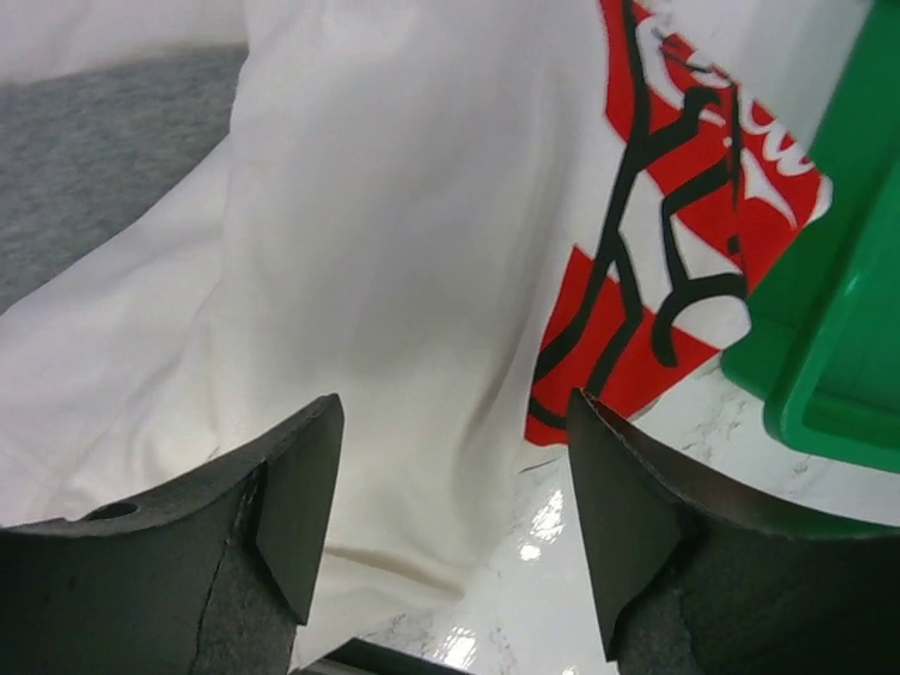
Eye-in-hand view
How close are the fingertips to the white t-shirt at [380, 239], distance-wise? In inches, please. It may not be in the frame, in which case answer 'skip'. 2.2 inches
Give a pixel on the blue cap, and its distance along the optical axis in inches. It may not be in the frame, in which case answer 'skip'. skip
